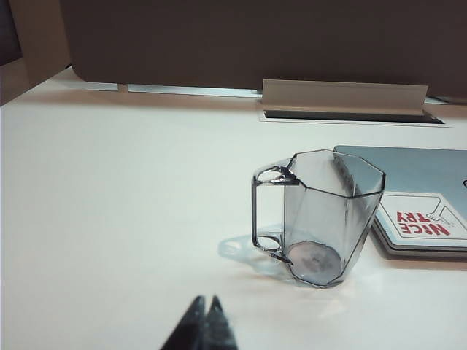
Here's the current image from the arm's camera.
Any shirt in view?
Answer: Nope
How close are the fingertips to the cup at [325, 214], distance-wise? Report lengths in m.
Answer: 0.178 metres
